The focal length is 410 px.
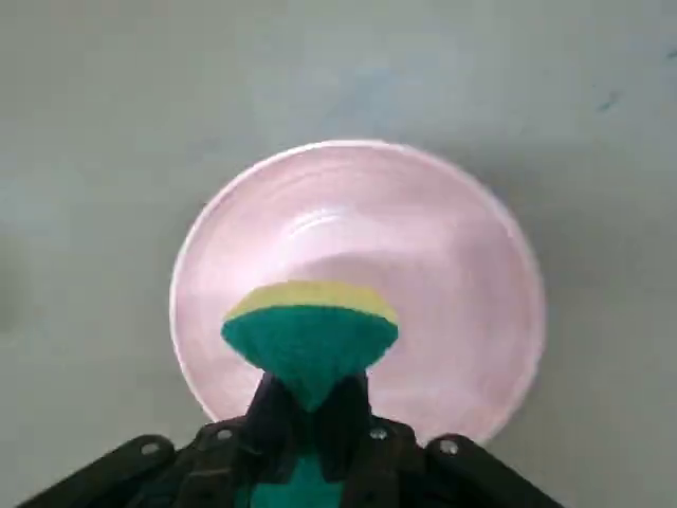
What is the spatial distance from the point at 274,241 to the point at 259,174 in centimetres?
3.9

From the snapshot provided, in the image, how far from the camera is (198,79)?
21.4 centimetres

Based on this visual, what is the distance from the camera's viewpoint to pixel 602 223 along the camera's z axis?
0.21m

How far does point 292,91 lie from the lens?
0.695 feet

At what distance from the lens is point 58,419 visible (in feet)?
0.90

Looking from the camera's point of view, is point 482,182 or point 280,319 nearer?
point 280,319

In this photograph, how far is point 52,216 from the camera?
0.24 metres

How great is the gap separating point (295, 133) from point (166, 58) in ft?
0.26

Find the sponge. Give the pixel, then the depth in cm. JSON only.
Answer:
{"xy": [308, 334], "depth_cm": 13.0}

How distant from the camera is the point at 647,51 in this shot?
0.19 metres

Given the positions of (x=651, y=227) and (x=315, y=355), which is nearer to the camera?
(x=315, y=355)

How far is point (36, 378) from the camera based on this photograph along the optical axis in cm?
26.8

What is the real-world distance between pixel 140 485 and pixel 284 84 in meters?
0.19

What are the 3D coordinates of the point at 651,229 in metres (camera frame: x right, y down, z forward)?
(0.163, -0.015, 0.213)

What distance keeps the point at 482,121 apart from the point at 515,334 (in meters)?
0.11

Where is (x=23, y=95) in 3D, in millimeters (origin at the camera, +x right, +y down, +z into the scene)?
(-174, -89, 223)

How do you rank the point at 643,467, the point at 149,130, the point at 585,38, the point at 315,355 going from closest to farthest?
the point at 315,355 → the point at 585,38 → the point at 149,130 → the point at 643,467

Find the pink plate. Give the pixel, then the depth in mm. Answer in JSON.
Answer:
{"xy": [444, 264], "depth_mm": 221}

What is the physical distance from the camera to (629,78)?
197 mm
